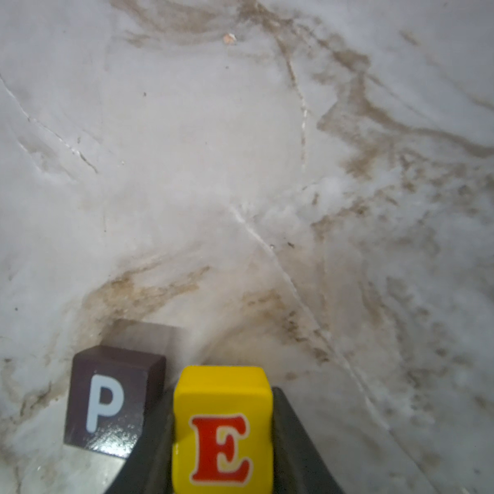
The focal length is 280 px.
**Question:** If the cube located at (118, 378) were dragged vertically to the bottom of the photo, would the bottom-left quarter contain it?
**Answer:** Yes

**Question:** Seen from the camera, does reaching the yellow block located at (222, 450) from its right put the hand between the cube located at (118, 378) and the yellow block located at (222, 450)?
**Answer:** No

